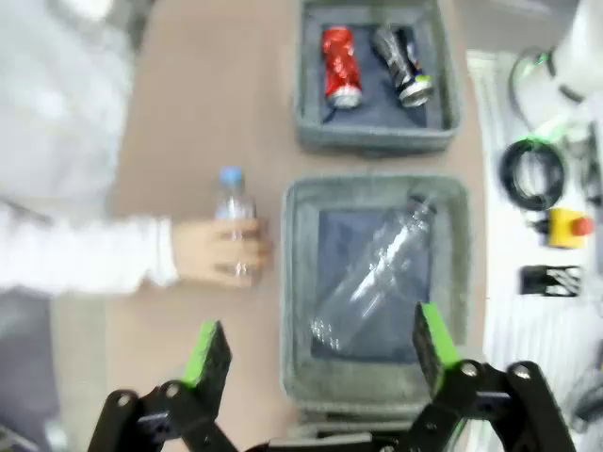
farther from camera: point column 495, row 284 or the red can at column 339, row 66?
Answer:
point column 495, row 284
